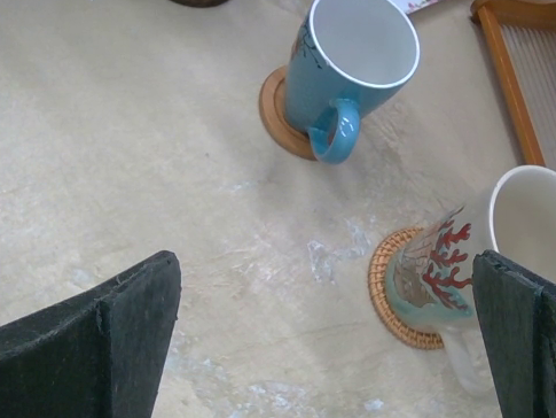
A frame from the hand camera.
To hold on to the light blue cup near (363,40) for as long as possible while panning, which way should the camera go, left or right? Right
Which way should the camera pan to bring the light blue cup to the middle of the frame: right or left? Right
